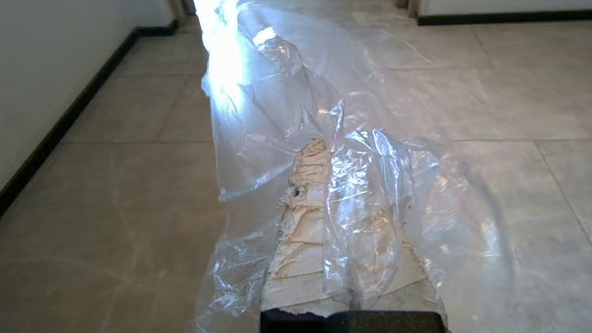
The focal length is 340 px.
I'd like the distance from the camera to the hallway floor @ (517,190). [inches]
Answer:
35.8
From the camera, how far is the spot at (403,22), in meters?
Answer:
1.623
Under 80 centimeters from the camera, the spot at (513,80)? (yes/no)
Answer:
no
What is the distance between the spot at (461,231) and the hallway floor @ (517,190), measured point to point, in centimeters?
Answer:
22.6
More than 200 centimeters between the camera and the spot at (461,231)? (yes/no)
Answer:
no
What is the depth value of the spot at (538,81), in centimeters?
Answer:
123.1
